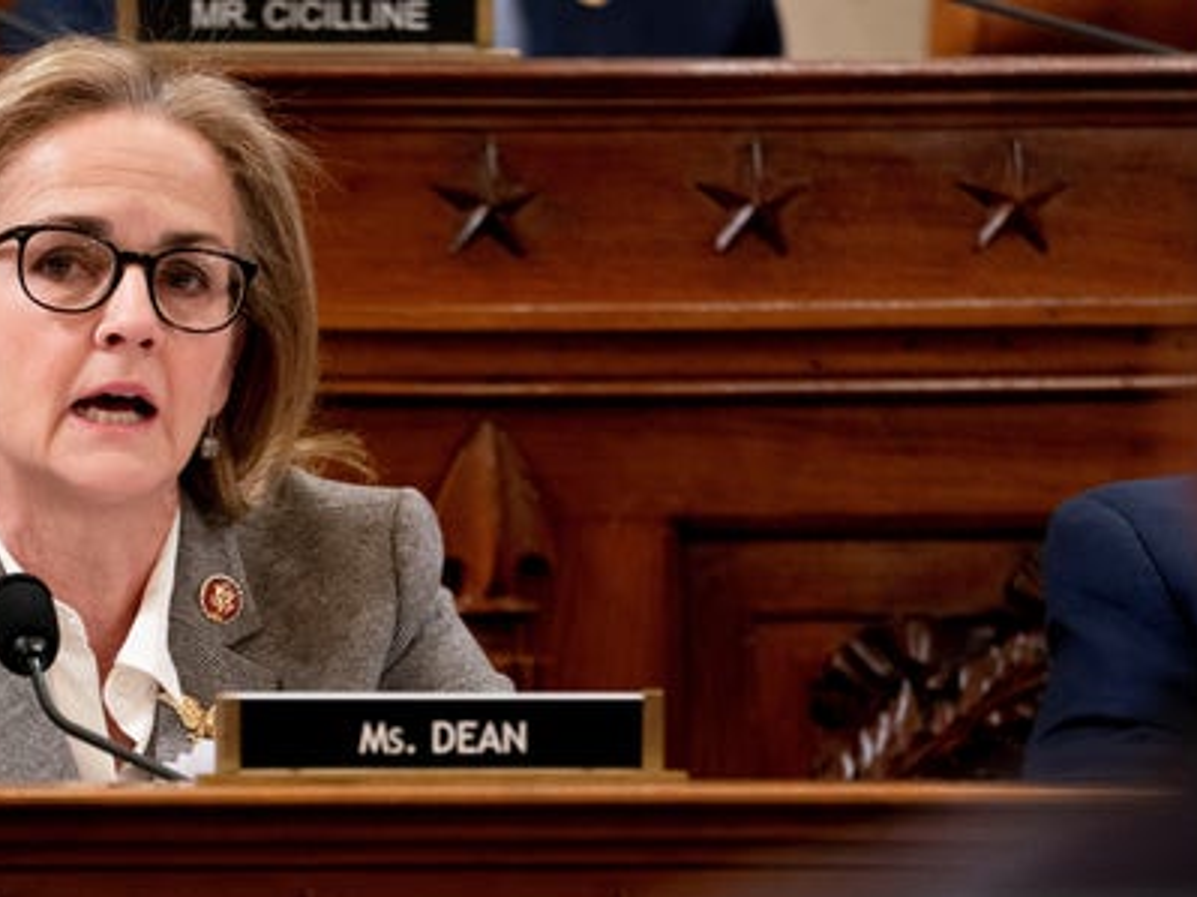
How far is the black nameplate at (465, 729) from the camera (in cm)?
333.0
